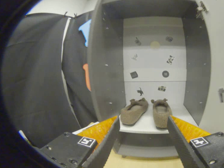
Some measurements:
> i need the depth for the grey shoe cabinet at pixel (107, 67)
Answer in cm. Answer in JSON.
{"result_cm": 35}
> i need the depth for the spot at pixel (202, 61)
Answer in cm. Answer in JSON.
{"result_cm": 22}
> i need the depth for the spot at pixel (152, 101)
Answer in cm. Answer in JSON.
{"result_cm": 50}
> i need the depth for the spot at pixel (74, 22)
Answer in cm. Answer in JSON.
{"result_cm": 89}
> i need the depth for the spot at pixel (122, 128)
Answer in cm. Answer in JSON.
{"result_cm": 34}
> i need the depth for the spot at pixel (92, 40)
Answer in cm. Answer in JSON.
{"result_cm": 26}
